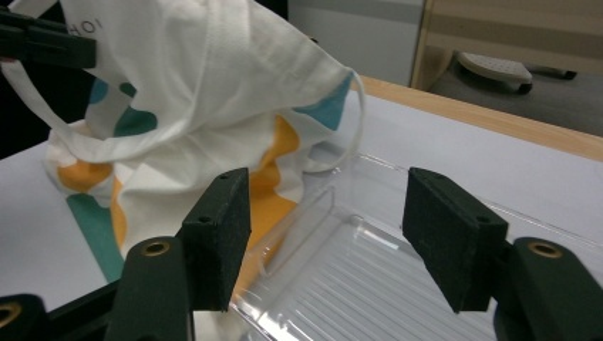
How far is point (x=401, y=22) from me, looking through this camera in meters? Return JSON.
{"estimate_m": 1.373}
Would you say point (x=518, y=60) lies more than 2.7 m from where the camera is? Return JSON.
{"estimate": false}
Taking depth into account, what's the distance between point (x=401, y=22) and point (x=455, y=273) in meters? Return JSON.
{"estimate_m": 1.524}
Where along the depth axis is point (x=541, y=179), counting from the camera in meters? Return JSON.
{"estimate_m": 0.328}
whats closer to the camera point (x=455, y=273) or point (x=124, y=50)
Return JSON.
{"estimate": "point (x=455, y=273)"}
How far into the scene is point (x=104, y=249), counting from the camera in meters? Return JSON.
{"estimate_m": 0.287}
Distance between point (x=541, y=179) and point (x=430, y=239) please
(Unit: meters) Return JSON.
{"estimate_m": 0.324}
